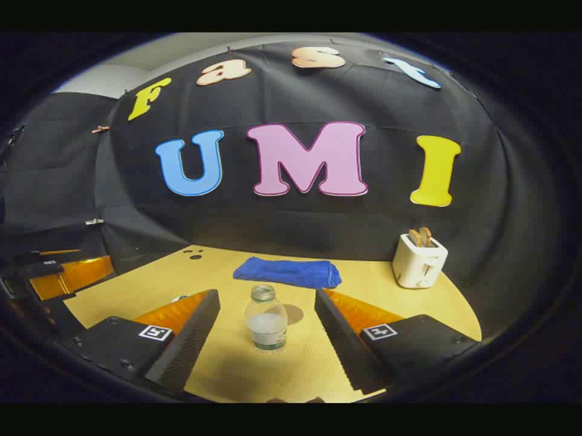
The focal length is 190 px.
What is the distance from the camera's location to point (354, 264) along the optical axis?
2.245 ft

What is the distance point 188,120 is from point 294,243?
69.4 cm

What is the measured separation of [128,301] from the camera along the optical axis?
354 mm

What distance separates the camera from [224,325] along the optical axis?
1.146ft

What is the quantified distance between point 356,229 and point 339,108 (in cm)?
49.6

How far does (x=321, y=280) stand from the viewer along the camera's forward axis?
56.6cm

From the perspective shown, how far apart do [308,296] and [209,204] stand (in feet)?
1.720

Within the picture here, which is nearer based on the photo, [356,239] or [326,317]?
[326,317]

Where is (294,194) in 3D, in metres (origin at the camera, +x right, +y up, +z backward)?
(0.012, 0.092, -0.618)

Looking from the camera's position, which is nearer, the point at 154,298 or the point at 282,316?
the point at 282,316

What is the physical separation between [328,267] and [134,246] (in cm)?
89.8

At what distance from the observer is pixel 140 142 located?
546 millimetres

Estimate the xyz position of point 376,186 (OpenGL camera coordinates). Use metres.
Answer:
(0.298, 0.129, -0.575)

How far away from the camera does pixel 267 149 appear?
559 millimetres

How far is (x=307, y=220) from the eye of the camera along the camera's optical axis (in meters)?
0.656

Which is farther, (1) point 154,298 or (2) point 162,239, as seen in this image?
(2) point 162,239

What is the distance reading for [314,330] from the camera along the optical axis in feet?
1.125
